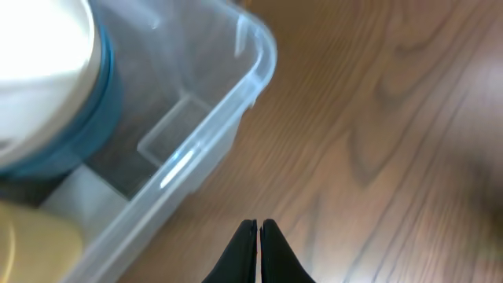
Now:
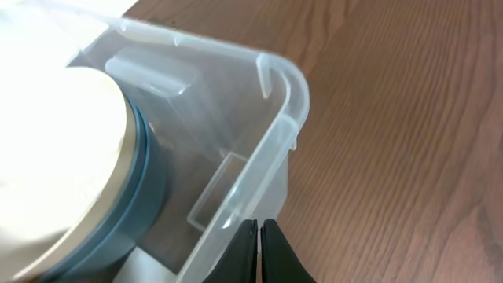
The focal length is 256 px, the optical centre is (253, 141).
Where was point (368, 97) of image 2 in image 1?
[291, 39]
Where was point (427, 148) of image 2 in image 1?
[327, 85]
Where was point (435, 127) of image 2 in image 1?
[336, 70]
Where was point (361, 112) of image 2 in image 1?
[284, 51]
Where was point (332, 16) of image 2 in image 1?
out of view
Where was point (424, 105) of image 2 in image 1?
[332, 52]
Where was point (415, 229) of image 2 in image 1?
[307, 142]
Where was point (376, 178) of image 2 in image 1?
[287, 104]
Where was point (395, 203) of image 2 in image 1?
[297, 123]
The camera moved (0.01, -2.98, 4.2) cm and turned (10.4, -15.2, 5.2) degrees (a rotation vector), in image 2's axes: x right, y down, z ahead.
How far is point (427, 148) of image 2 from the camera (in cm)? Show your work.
In image 1: (327, 85)
Lens distortion: small
Corrected for the turn = (327, 85) rotated by (-10.4, 15.2, -5.2) degrees = (401, 118)
Shift in y = 118 - 148 = -30 px
Pixels from centre = 118 - 141 = -23 px
Depth = (focal length · move down - pixels from centre · move ahead) / shift = (256 · (-2.98) - (-23) · 4.2) / (-30) = (-762.88 - (-96.6)) / (-30) = -666.28 / (-30) = 22.2 cm
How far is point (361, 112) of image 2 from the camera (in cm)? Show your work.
In image 1: (284, 51)
Lens distortion: small
Corrected for the turn = (284, 51) rotated by (-10.4, 15.2, -5.2) degrees = (347, 91)
Shift in y = 91 - 112 = -21 px
Pixels from centre = 91 - 141 = -50 px
Depth = (focal length · move down - pixels from centre · move ahead) / shift = (256 · (-2.98) - (-50) · 4.2) / (-21) = (-762.88 - (-210)) / (-21) = -552.88 / (-21) = 26.3 cm
